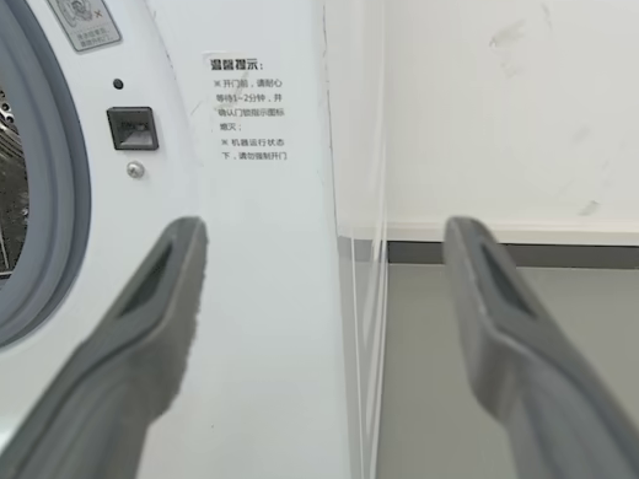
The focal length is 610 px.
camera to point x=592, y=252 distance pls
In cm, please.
93.8
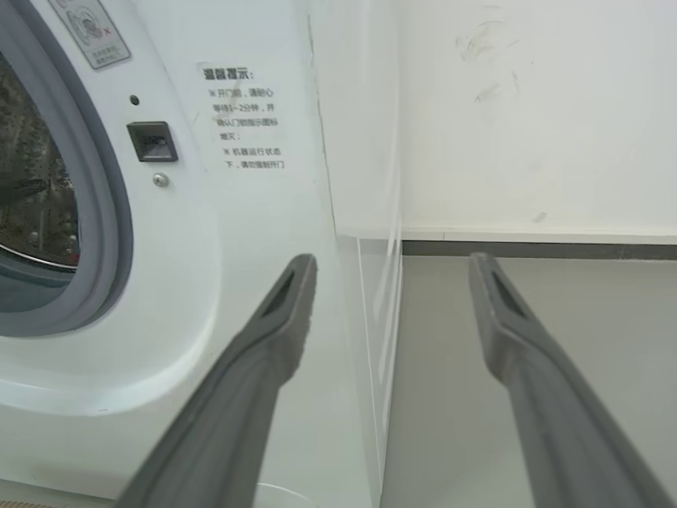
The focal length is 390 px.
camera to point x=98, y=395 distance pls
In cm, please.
38.1
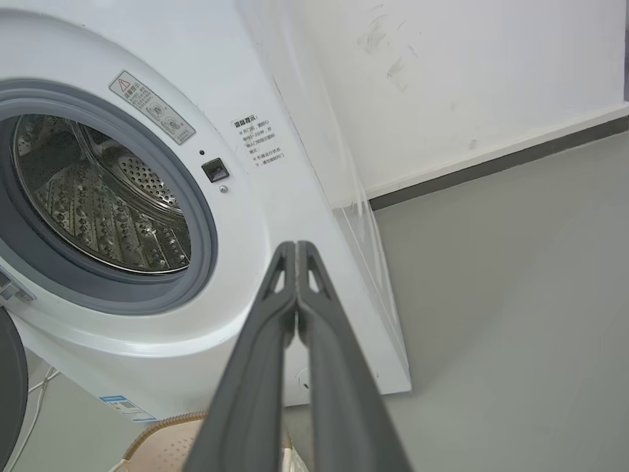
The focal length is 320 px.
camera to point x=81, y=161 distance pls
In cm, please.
67.0
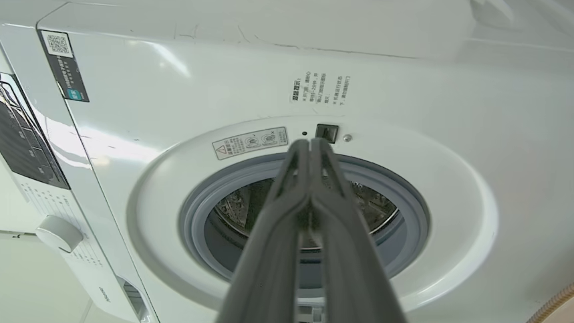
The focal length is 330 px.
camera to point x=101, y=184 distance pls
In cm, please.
38.2
